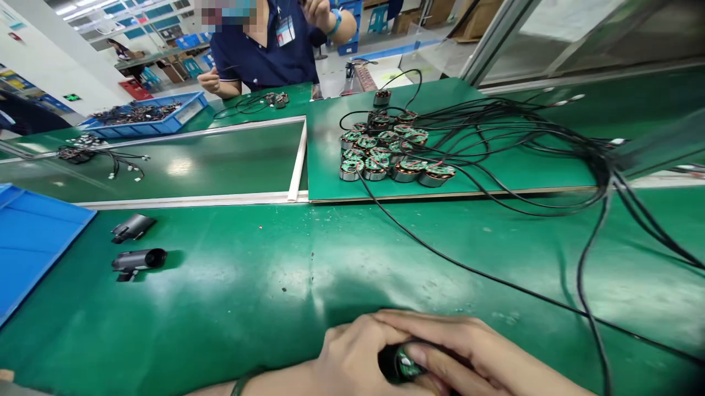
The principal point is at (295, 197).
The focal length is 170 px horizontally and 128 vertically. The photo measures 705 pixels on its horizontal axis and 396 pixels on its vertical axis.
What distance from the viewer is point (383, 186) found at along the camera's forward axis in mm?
305

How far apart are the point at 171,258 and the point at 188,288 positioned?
0.101 meters

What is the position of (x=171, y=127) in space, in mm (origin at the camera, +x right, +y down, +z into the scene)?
(-542, -408, 757)

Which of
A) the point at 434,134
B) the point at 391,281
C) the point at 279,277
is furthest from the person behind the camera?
the point at 434,134

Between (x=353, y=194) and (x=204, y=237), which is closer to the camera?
(x=353, y=194)

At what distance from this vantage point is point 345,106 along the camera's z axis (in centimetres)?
59.8

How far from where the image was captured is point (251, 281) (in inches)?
11.48

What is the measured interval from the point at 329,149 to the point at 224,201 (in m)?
0.311

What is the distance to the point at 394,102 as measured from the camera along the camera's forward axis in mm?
467

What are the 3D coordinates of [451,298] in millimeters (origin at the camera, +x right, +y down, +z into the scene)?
(208, 178, 228)

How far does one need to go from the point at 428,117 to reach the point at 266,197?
44.4 centimetres

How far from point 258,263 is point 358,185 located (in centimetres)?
26.2

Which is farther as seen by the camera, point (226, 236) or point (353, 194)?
point (226, 236)

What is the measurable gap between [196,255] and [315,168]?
351 mm

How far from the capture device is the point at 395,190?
0.972 feet

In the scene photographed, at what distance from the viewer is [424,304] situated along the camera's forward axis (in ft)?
0.751

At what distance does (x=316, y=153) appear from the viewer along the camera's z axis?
424mm

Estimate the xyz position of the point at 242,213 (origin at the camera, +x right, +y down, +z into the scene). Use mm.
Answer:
(-119, 49, 396)

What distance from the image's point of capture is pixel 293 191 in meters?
0.383

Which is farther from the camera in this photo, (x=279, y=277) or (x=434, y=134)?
(x=434, y=134)

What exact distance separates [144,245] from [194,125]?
780 mm

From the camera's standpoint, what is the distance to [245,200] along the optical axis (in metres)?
0.418

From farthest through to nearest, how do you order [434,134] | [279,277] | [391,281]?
1. [434,134]
2. [279,277]
3. [391,281]
